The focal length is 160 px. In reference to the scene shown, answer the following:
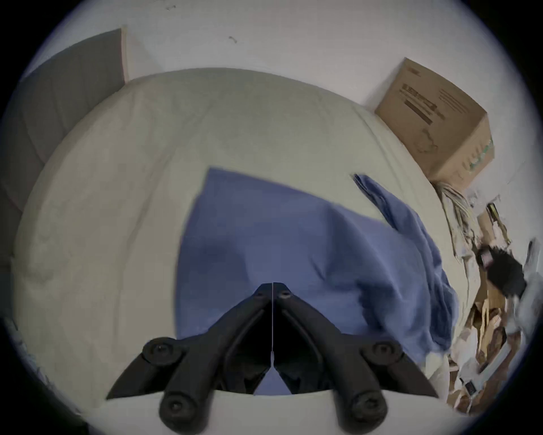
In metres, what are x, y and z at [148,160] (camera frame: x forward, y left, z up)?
(0.184, 0.185, 0.087)

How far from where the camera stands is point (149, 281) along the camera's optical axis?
0.395 feet

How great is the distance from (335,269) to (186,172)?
223mm

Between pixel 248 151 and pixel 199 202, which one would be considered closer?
pixel 199 202

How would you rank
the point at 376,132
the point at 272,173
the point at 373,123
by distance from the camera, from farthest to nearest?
the point at 373,123
the point at 376,132
the point at 272,173

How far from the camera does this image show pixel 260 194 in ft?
0.65

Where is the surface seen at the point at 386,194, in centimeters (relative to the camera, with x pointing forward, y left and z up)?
(25.5, -22.0, 4.5)

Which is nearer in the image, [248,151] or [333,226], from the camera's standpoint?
[333,226]

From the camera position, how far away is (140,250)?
0.429ft

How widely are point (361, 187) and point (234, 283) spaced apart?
26.1cm

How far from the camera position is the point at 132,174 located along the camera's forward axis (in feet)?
0.55

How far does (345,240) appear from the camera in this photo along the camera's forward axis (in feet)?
0.61

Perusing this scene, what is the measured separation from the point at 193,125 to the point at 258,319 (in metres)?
0.31

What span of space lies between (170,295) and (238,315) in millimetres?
97

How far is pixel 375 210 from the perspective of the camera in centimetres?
24.2

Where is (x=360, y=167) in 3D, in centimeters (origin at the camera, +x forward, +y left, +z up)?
(29.8, -18.8, 10.7)

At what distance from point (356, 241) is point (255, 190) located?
144mm

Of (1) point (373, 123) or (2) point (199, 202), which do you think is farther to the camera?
(1) point (373, 123)

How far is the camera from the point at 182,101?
28.6cm

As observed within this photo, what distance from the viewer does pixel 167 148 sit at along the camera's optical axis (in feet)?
0.66

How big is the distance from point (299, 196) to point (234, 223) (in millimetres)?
92

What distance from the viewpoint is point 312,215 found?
0.19 metres

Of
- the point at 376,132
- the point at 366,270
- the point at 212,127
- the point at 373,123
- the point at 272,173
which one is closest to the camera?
the point at 366,270
